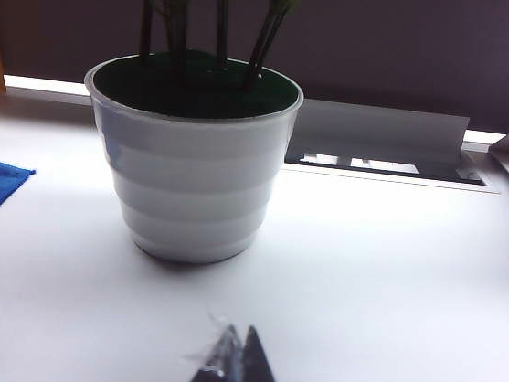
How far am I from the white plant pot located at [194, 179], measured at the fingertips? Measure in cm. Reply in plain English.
Distance from the claw tips to the white plant pot is estimated at 20.1 cm.
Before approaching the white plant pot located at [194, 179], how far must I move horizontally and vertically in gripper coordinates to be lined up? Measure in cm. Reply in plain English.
In the gripper's own frame, pointing the fingers straight at the white plant pot located at [194, 179] calls for a shift of 5.2 cm to the left and 6.1 cm down.
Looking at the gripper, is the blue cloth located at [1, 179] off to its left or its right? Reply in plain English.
The blue cloth lies to the gripper's left.
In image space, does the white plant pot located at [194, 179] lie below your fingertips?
No.
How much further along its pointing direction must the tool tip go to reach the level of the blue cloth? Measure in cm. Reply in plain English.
Projected onto the approach axis, the distance from the fingertips to the blue cloth comes to 29.4 cm.
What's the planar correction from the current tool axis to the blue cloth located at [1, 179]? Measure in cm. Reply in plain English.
To line the gripper up with the blue cloth located at [1, 179] in its own frame, it should move 27.1 cm to the left and 12.4 cm down.
